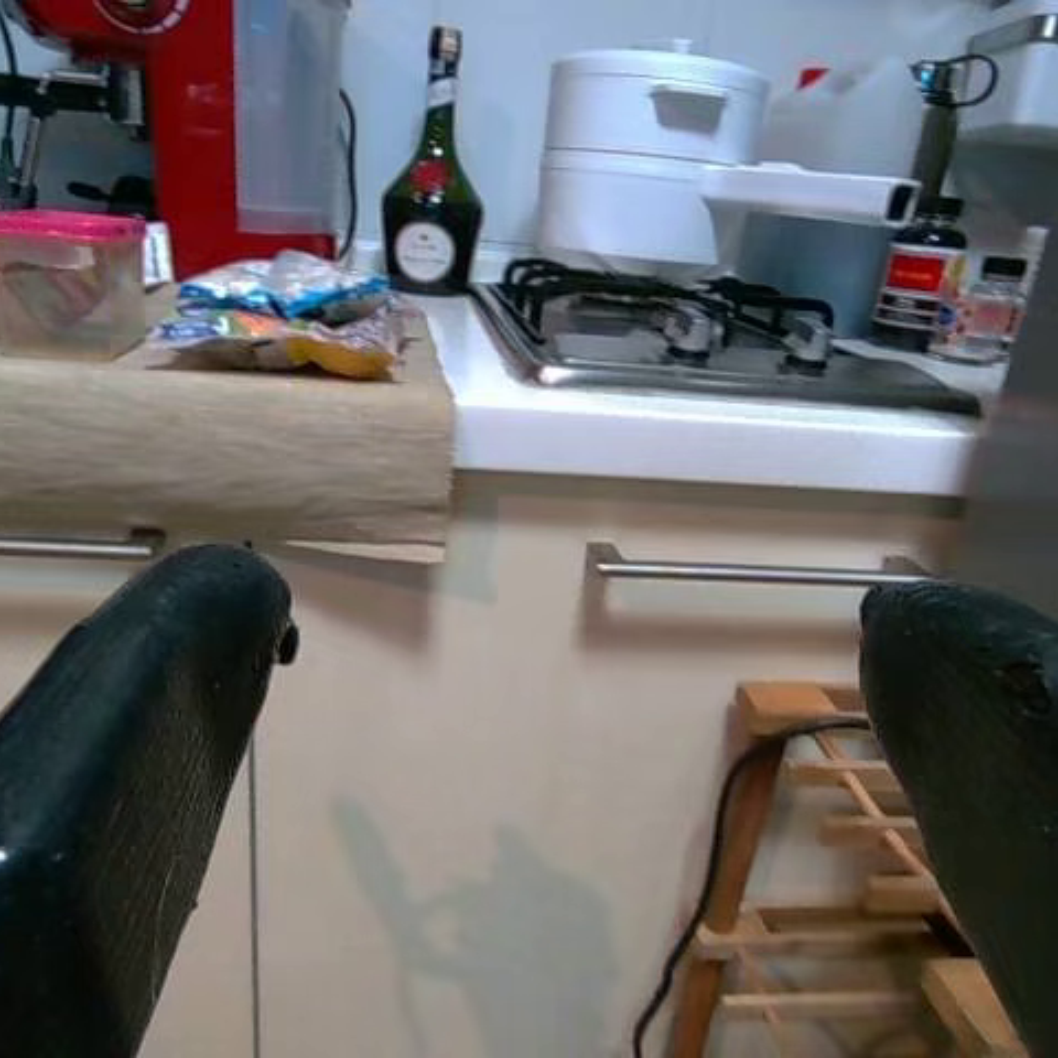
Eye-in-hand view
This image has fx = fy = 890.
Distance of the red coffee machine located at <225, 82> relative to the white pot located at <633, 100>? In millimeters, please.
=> 319 millimeters
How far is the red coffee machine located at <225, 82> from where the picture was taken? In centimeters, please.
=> 68.9 centimeters
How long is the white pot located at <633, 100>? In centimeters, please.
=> 17.7 centimeters
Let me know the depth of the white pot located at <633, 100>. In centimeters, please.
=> 70.4 centimeters
